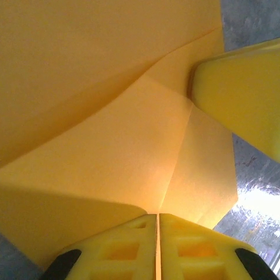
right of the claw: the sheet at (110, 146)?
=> No
